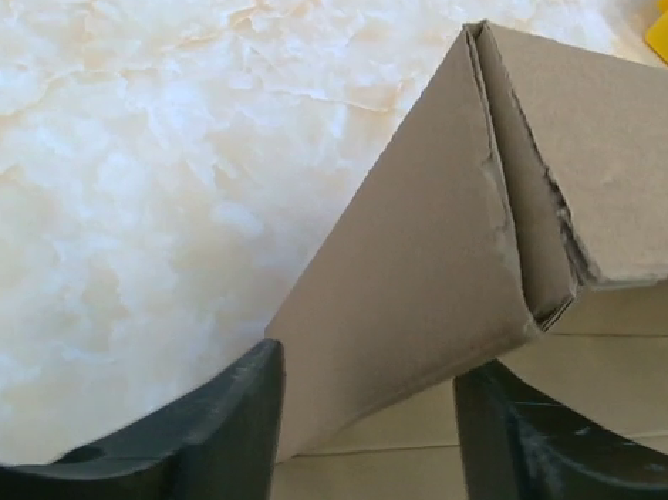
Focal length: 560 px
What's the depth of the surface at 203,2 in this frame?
323mm.

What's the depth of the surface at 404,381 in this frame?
118mm.

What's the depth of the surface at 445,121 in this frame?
111mm.

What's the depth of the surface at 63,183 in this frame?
255mm.

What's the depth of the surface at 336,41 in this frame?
345mm.

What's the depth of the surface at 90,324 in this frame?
234mm.

